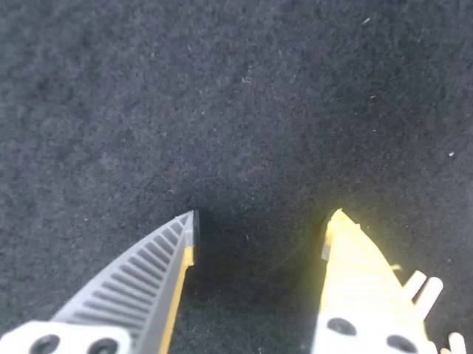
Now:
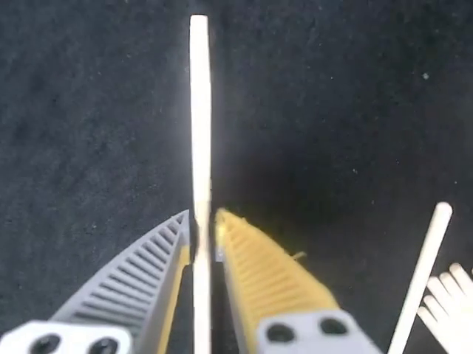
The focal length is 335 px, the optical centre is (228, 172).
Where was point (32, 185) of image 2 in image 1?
[33, 153]
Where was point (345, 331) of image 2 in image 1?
on the gripper
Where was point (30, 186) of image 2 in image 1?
[30, 153]
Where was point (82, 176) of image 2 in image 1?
[94, 158]
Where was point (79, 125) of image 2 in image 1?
[112, 101]
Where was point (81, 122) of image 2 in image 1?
[116, 98]
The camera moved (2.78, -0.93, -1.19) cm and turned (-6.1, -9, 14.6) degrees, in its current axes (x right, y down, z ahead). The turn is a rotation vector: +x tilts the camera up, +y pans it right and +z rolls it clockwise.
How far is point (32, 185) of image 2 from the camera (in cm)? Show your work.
Match in image 1: (33, 153)
Lens distortion: small
Without the rotation = (33, 153) rotated by (6.1, 9, -14.6) degrees = (94, 160)
Disparity in x = 94 − 32 = 62 px
Pixels from centre = 94 − 228 = -134 px
Depth = (focal length × move right − pixels from centre × move ahead) / disparity = (335 × 2.78 − (-134) × (-1.19)) / 62 = (931.3 − 159.46) / 62 = 771.84 / 62 = 12.4 cm
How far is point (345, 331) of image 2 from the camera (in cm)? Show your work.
Match in image 1: it moves with the camera, so can't triangulate
Depth by eye ≈ 7.6 cm
